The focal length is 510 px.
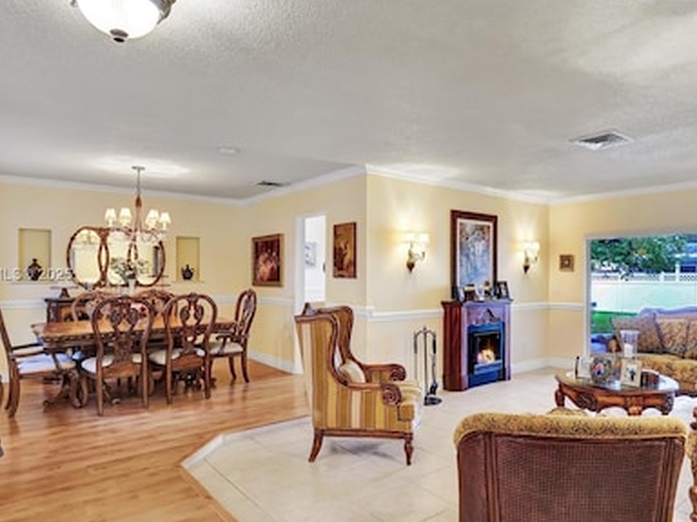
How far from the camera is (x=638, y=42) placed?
2333 mm

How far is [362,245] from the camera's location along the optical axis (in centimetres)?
538

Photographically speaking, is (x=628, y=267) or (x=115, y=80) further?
(x=628, y=267)

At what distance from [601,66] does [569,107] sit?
0.68m

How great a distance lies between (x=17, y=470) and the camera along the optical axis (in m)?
3.61

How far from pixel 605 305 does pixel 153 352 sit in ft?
24.1

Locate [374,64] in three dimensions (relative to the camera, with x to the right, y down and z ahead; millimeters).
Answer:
(160, -1061, 2818)

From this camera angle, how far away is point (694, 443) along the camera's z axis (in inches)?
101

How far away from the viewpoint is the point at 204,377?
5.61m

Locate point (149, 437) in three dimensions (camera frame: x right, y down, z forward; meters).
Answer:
(-1.51, 1.38, 4.22)

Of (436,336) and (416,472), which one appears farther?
(436,336)

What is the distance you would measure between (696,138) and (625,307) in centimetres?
550

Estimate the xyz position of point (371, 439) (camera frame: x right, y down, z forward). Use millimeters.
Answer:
(190, 1355, 3864)

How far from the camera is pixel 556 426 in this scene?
1.60 metres

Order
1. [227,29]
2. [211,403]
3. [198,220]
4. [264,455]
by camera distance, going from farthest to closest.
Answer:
[198,220] > [211,403] > [264,455] > [227,29]

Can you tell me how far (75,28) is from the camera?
8.61 feet

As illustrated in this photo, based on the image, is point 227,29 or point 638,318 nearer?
point 227,29

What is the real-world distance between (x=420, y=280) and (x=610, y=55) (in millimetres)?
3578

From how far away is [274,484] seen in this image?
11.0 ft

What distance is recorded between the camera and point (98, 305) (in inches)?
195

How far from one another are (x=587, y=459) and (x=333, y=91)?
8.35 feet

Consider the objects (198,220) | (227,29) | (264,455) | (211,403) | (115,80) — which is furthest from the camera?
(198,220)

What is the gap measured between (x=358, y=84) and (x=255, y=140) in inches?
65.0
